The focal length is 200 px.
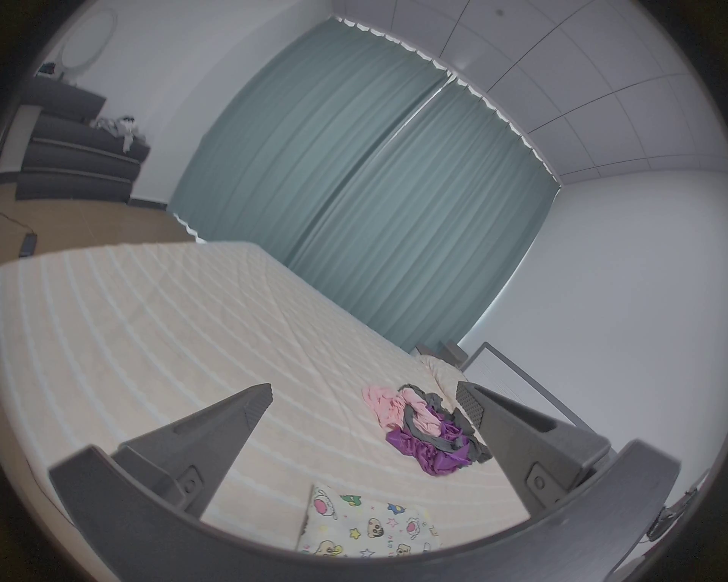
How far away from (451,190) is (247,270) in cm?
167.6

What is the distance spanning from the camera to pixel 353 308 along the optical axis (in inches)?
68.22

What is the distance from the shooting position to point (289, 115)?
132.2cm

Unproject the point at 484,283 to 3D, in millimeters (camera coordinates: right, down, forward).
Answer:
(1173, -76, 1724)

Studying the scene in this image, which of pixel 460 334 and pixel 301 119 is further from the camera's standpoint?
pixel 460 334

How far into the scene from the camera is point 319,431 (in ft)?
1.344

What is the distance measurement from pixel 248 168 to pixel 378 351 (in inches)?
73.56

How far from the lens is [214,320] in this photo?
474 millimetres

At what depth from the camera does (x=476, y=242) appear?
1.625 meters

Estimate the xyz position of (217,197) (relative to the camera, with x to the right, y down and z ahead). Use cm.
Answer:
(-138.5, -89.4, 149.0)

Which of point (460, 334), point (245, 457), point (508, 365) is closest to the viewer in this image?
point (245, 457)

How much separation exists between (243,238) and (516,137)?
9.642 ft

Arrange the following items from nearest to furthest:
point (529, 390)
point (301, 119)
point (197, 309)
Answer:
point (197, 309) < point (529, 390) < point (301, 119)

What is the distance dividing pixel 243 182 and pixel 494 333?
102.74 inches

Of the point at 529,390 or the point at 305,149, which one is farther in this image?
the point at 305,149

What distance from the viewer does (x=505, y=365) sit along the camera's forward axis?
3.994 feet

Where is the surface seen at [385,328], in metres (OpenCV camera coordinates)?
(0.200, 0.339, 1.786)

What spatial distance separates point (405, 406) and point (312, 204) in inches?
61.16

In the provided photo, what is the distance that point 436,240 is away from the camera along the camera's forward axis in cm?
161.3

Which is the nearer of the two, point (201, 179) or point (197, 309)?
point (197, 309)

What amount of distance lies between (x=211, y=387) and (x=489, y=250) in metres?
2.092

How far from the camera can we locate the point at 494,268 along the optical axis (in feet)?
5.539

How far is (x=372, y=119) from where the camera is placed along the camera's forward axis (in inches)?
53.47
